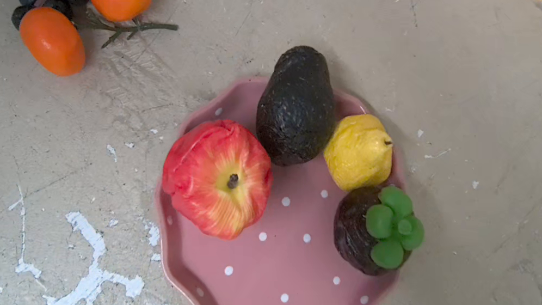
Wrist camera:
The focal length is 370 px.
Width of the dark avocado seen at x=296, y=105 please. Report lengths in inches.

2.3 in

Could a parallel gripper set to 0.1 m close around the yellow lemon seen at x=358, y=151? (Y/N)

Y

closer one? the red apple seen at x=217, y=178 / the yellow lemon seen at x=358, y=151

the red apple

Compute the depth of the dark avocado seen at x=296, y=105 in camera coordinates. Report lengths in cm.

24.8 cm

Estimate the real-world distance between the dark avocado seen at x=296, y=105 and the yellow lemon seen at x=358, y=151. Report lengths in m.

0.054 m

